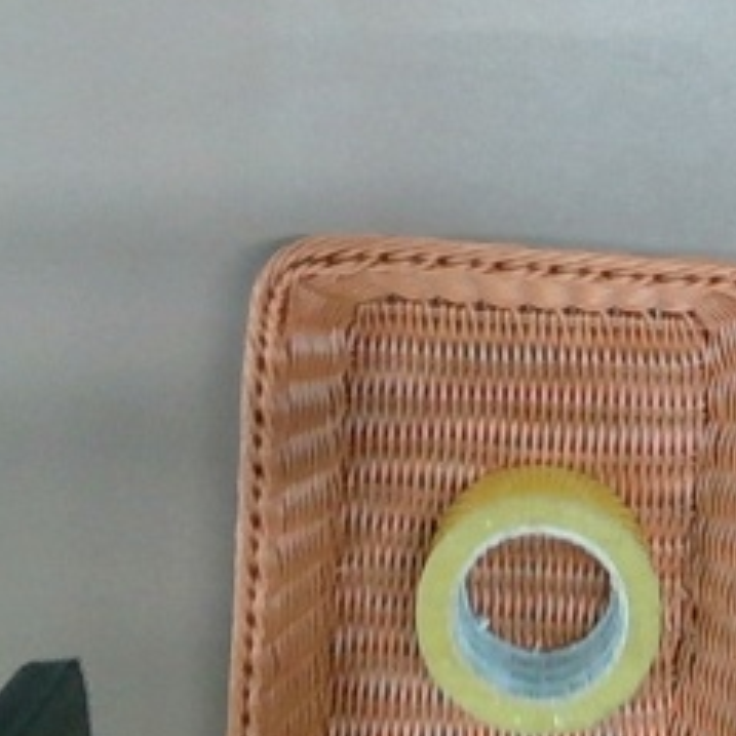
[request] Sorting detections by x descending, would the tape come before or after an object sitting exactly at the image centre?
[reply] before
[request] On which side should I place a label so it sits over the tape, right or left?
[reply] right
